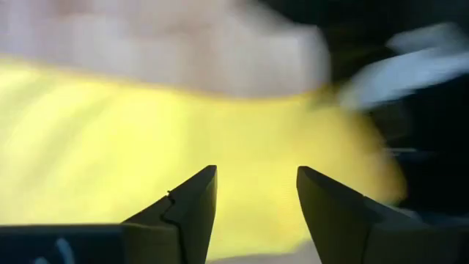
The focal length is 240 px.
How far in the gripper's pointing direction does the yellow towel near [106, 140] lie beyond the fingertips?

2.9 inches

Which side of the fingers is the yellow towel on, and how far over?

Left 4.4 inches

